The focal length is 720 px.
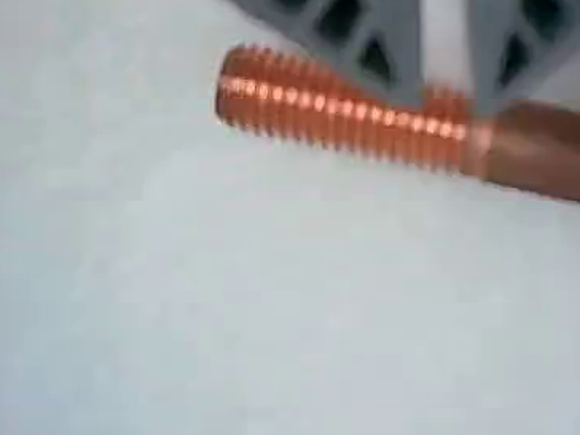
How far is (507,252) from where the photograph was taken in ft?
0.67

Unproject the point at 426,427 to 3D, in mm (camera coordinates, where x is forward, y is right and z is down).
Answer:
(178, 33, 51)

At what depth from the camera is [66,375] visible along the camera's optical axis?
174 millimetres

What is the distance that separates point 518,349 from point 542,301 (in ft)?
0.05

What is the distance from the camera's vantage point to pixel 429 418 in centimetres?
17.9

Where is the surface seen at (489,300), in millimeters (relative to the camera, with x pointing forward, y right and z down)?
(196, 53, 22)

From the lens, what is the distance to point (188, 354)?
0.18 metres

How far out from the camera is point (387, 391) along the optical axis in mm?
181

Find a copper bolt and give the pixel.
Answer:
(576, 163)

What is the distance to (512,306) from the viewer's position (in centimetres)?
19.6

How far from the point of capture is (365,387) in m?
0.18

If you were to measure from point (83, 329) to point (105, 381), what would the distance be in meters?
0.01

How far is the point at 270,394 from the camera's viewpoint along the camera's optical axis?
17.7 cm
